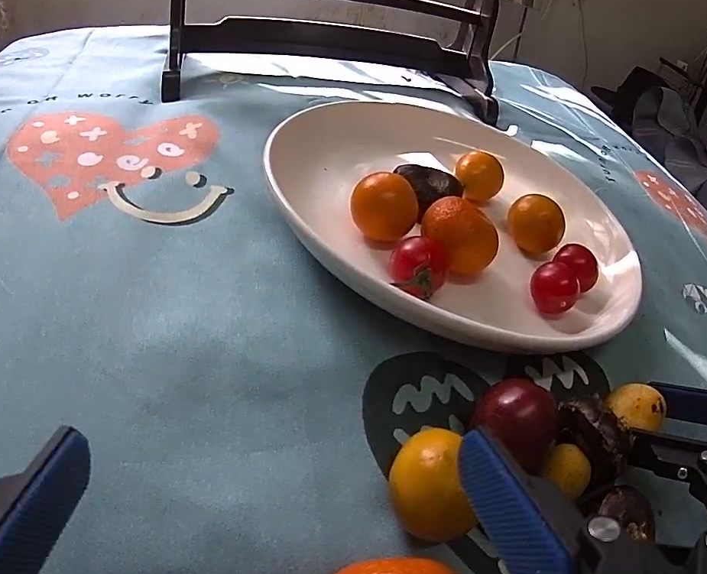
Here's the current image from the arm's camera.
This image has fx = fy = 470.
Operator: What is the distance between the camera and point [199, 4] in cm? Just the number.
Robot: 88.3
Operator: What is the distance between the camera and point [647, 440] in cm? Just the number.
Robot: 17.6
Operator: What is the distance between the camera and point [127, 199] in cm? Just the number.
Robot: 25.0
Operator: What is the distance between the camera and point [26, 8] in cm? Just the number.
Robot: 73.3
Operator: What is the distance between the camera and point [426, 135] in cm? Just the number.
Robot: 37.8
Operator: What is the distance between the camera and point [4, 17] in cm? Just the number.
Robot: 67.9
